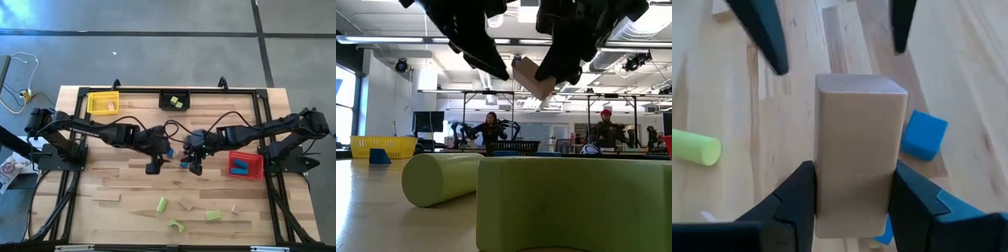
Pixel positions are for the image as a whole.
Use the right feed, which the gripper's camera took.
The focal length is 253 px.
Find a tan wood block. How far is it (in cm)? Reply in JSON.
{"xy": [858, 150], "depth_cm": 8.8}
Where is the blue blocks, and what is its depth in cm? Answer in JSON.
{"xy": [924, 134], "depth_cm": 21.0}
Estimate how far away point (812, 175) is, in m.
0.094
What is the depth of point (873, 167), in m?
0.090
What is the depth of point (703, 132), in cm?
29.1
